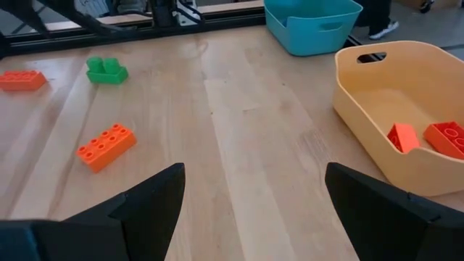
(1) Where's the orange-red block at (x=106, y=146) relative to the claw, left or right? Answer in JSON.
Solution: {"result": "left"}
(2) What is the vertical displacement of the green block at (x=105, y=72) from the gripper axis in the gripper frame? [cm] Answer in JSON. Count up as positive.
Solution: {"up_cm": 0.8}
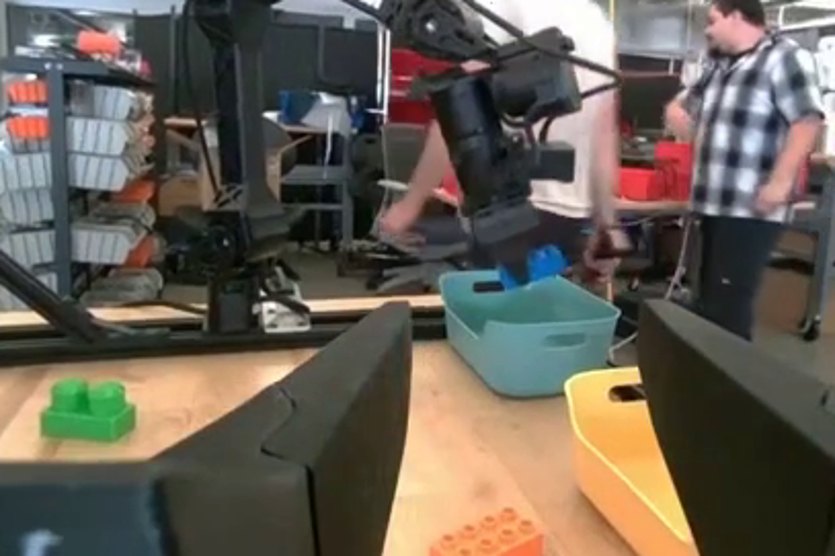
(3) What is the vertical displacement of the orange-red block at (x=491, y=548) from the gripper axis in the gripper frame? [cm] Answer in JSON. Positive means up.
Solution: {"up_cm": -26.1}
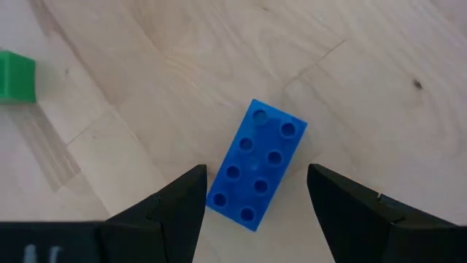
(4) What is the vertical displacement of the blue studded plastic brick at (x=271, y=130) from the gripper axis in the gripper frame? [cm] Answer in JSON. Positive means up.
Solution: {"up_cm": 1.3}
